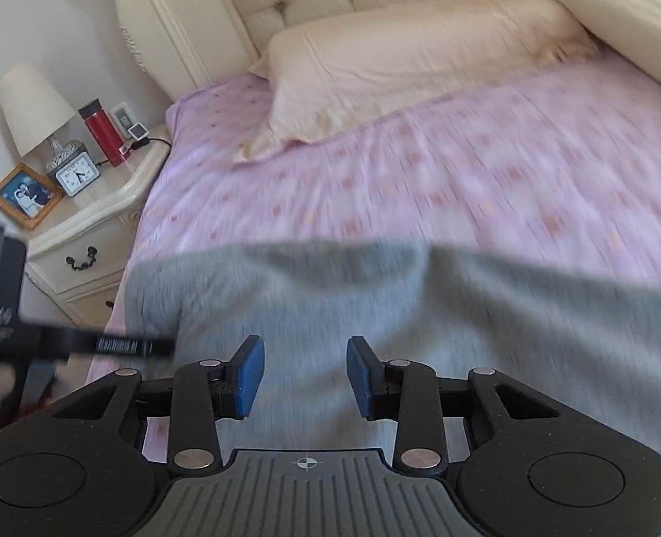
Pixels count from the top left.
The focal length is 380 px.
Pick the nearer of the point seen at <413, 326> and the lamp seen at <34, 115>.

the point seen at <413, 326>

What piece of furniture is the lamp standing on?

The nightstand beside the bed

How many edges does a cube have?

A cube has twelve edges.

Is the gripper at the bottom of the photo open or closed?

The gripper is open, with a gap between its two blue-tipped fingers.

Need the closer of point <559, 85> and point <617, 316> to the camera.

point <617, 316>

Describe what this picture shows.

A black gripper with blue-tipped fingers is held over a bed with a pink-purple patterned sheet, a grey cloth and a cream pillow, next to a nightstand holding a lamp, a clock, a framed photo and a red bottle.

